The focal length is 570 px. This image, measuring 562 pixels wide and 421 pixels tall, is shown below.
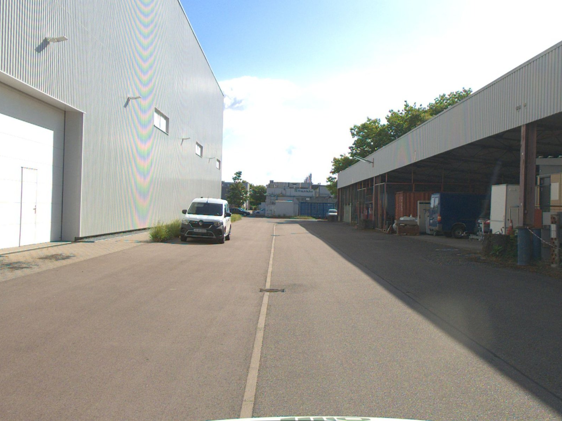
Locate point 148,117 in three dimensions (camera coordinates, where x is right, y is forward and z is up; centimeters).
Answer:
(-702, 3029, 470)

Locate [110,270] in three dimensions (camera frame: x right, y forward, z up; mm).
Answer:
(-3866, 13012, -1297)

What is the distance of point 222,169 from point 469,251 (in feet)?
170

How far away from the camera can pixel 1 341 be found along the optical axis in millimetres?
6193

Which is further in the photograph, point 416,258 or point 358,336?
point 416,258

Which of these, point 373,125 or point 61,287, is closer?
point 61,287

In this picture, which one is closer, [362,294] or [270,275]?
[362,294]

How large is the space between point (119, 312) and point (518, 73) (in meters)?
14.3

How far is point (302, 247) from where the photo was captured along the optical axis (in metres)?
22.6

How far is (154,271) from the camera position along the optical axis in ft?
43.6

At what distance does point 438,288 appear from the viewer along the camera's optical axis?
1080 cm

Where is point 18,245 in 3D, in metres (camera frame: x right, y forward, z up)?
(-7.77, 17.03, -1.00)

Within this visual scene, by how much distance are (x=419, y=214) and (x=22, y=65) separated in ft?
80.3

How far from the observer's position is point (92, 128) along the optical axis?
2129 centimetres

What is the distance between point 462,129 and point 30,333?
62.9ft

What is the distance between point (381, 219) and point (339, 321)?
33170 millimetres

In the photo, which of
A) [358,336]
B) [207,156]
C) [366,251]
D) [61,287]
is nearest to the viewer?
[358,336]

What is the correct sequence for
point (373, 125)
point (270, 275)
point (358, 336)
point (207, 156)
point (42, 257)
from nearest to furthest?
1. point (358, 336)
2. point (270, 275)
3. point (42, 257)
4. point (207, 156)
5. point (373, 125)

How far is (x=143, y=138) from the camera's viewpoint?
29125 millimetres

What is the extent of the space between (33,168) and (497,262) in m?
14.1

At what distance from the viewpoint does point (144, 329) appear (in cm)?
716

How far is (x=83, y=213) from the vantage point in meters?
20.5

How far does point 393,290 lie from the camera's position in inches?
419
